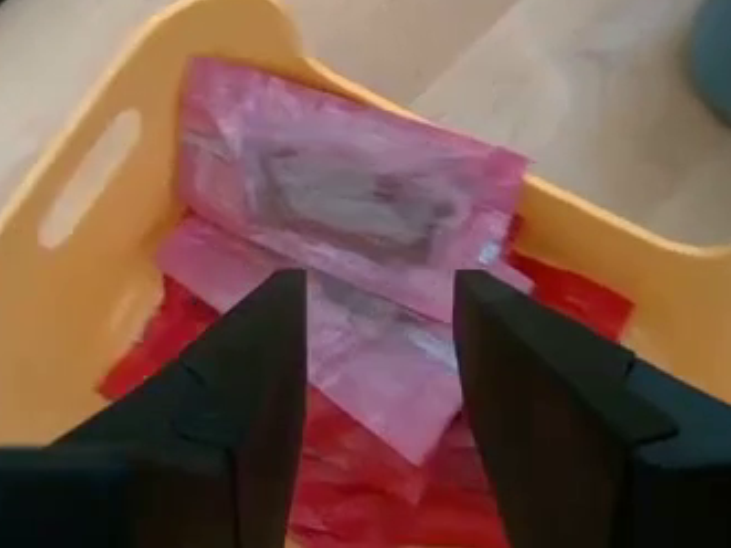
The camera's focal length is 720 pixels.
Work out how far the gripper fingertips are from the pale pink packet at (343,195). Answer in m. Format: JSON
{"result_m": 0.117}
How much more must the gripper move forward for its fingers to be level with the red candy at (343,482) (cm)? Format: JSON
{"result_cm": 7.6}
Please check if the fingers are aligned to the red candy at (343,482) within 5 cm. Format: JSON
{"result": false}
